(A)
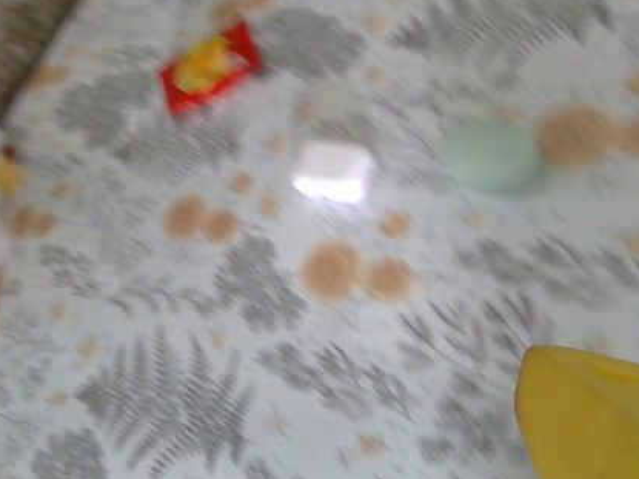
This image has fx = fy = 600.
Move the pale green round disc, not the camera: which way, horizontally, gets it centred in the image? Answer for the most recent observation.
Left
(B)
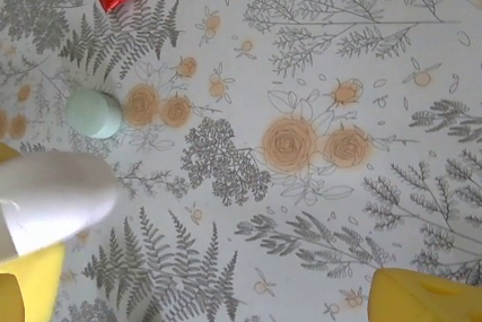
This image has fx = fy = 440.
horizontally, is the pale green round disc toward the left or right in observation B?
Left
